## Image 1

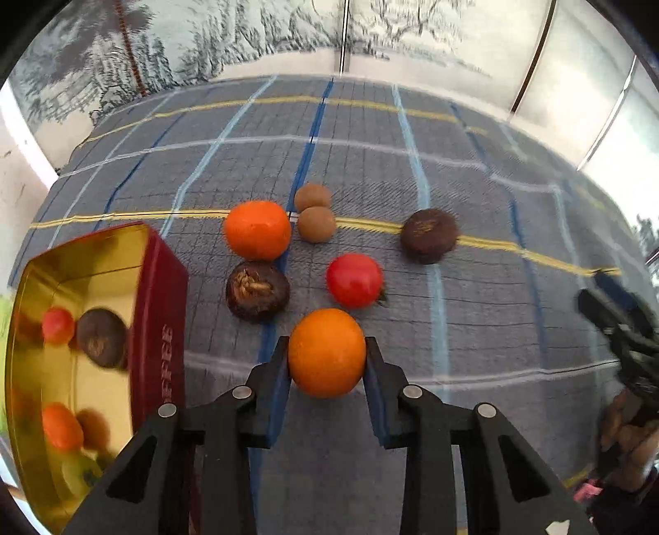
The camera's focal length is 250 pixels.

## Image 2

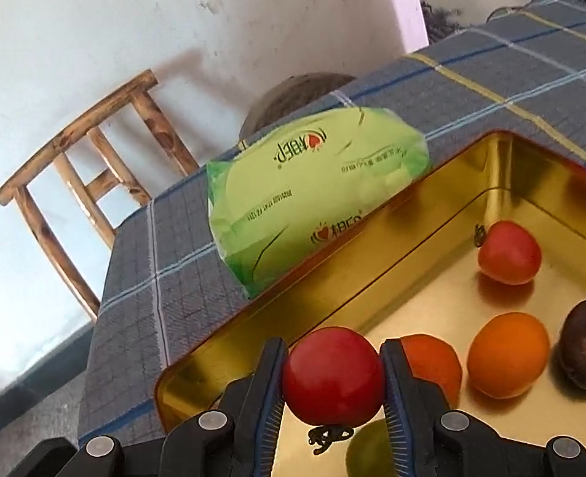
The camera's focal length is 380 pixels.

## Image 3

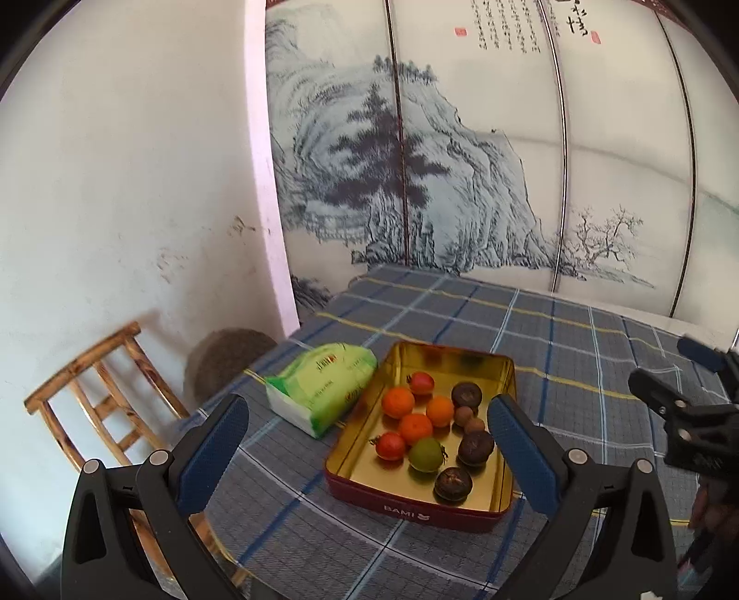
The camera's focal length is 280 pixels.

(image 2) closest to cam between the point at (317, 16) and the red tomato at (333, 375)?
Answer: The red tomato at (333, 375).
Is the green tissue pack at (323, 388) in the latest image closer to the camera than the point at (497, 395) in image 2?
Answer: No.
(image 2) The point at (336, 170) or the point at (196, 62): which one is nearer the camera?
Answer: The point at (336, 170).
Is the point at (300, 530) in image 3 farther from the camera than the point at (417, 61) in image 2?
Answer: No.
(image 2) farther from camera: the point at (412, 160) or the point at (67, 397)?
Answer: The point at (67, 397).
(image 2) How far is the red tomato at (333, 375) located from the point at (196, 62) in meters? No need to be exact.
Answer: 0.85 metres.
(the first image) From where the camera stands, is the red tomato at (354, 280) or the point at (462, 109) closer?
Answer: The red tomato at (354, 280).
